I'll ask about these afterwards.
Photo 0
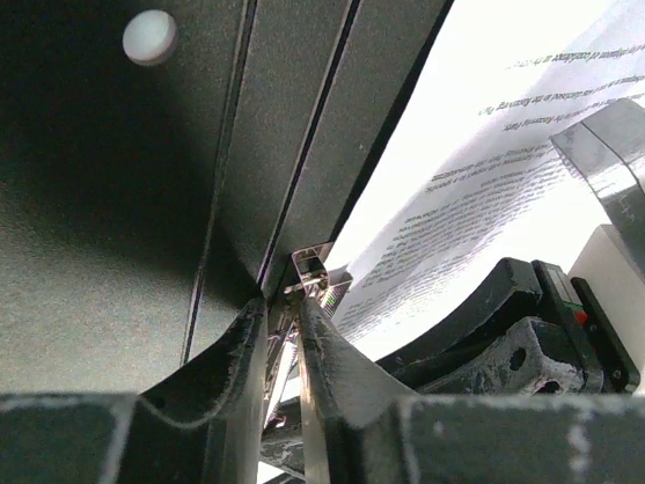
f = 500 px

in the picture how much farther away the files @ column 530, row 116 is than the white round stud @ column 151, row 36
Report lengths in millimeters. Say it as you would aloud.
Eighty-four millimetres

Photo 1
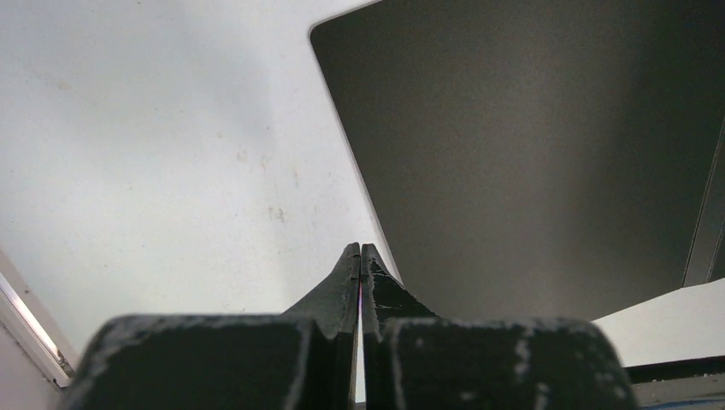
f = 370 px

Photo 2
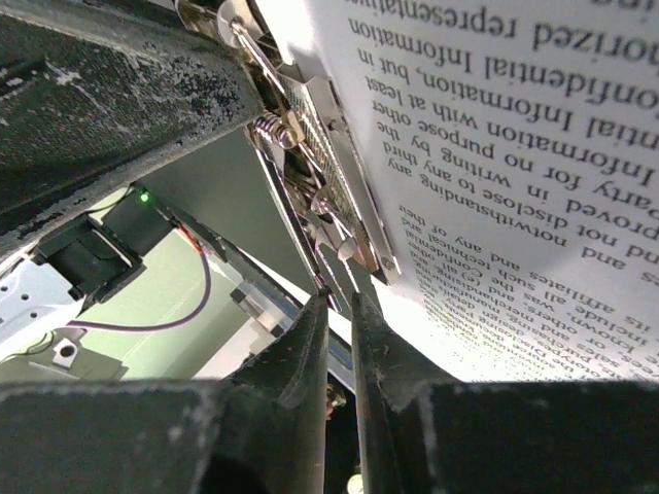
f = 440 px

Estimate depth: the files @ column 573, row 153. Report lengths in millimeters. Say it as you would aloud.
Forty-seven millimetres

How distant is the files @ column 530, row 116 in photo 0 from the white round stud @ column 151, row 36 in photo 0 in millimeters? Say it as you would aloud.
One hundred eighteen millimetres

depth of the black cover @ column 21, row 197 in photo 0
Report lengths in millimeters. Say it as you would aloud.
Seventy-two millimetres

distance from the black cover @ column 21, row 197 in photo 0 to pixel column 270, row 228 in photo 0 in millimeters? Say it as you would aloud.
Fifty-nine millimetres

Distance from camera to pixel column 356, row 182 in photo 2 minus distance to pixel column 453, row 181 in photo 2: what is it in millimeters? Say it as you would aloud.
Twenty-two millimetres

